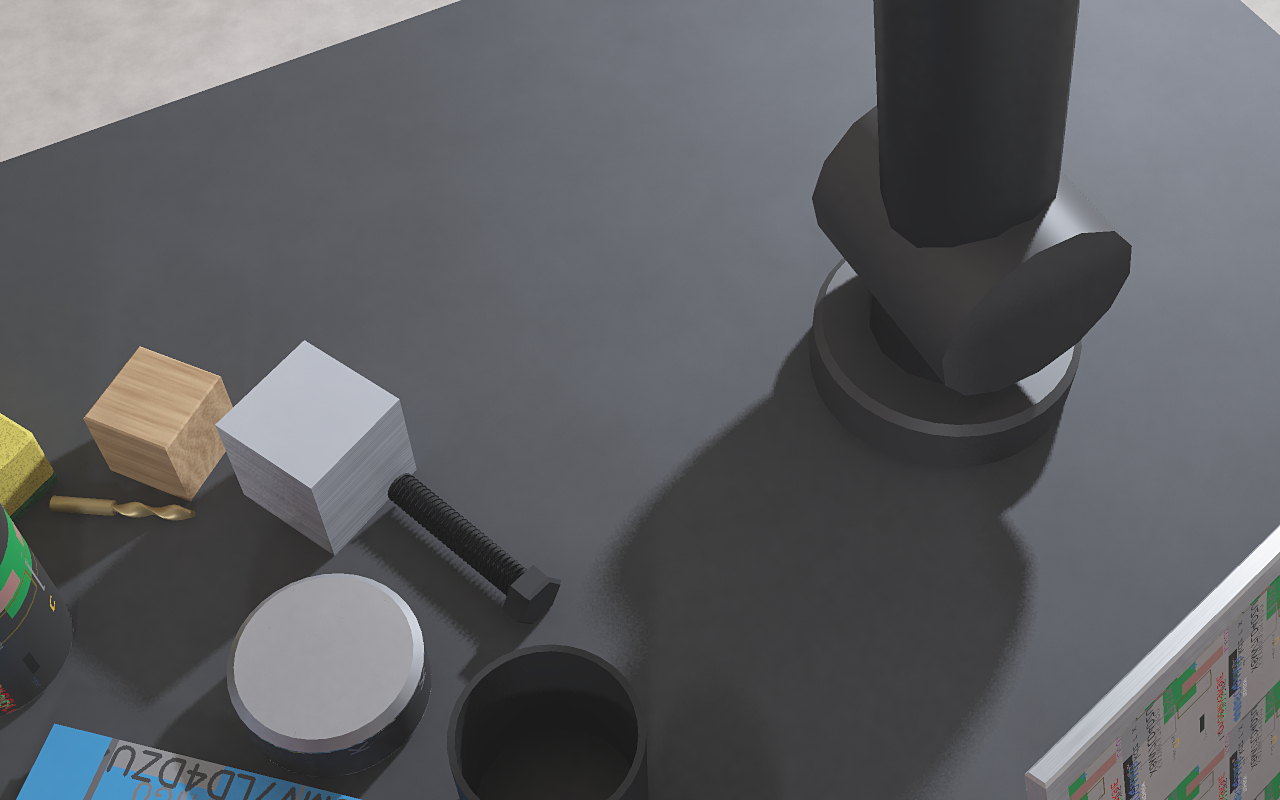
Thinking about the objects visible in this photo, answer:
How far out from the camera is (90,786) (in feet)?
2.194

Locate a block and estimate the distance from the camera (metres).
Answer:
(161, 423), 0.738 metres

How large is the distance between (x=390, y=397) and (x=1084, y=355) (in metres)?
0.352

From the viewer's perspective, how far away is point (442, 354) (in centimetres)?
81.7

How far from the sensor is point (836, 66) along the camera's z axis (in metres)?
0.936

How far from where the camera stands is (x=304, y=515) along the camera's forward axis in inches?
28.88

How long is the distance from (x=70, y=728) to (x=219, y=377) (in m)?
0.174

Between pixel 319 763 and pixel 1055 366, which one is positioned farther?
pixel 1055 366

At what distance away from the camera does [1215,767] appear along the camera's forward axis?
53.0 centimetres

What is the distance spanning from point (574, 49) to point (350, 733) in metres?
0.461

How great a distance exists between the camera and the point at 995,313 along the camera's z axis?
2.224ft

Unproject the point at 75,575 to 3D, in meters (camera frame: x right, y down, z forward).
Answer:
(-0.266, 0.083, 0.745)

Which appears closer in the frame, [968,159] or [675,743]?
[968,159]

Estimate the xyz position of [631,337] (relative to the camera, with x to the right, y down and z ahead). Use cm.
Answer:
(-0.4, -3.2, 82.1)

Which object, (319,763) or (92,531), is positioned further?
(92,531)

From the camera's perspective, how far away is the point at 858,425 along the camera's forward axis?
2.524ft

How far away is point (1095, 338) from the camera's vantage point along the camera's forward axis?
0.815m

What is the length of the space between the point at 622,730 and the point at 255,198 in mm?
394

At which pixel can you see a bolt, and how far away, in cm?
[478,551], 72.7 cm
